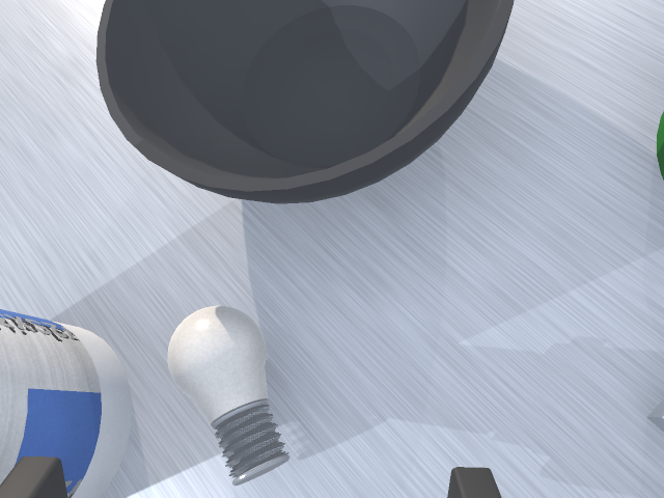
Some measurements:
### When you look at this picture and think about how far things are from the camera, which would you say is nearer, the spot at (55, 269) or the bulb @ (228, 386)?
The bulb @ (228, 386), by the look of it.

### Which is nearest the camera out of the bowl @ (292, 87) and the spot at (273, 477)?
That's the spot at (273, 477).

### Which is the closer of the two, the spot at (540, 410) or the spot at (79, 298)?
It looks like the spot at (540, 410) is nearer.

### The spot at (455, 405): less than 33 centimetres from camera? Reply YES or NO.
YES

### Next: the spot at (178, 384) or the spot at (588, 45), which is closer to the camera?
The spot at (178, 384) is nearer the lens.

